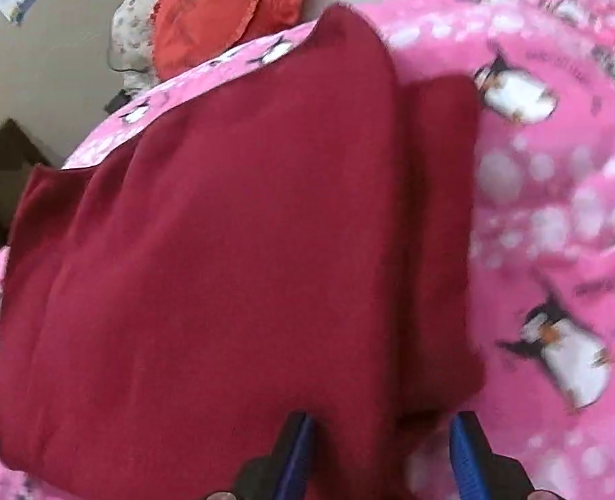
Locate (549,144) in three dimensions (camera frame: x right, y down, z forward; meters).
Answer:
(0.105, -0.051, 0.160)

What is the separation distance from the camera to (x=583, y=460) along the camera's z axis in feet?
0.356

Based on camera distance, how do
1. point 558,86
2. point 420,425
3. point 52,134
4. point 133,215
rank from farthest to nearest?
point 52,134 > point 133,215 > point 558,86 > point 420,425

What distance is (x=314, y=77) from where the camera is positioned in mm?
202

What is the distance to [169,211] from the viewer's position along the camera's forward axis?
0.674ft

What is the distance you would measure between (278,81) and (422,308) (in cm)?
15.5

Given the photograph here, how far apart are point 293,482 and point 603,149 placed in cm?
17.9

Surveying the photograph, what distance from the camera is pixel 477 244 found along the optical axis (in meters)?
0.170

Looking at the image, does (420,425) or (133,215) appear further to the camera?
(133,215)

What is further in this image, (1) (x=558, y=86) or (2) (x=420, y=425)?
(1) (x=558, y=86)

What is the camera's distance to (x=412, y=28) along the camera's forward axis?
22.7 centimetres

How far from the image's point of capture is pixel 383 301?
0.410 ft

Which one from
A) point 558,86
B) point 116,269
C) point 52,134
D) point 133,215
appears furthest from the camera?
point 52,134

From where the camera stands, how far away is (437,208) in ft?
0.460

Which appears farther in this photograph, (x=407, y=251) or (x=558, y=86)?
(x=558, y=86)

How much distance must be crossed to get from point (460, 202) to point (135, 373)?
155 mm

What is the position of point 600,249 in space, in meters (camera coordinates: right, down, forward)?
(0.125, -0.005, 0.148)

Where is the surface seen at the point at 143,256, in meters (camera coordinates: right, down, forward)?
(-0.082, 0.001, 0.197)

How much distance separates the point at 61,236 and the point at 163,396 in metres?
0.206

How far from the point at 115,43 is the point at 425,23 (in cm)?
98.2

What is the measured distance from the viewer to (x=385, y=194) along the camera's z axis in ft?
0.469

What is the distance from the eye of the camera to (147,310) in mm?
181
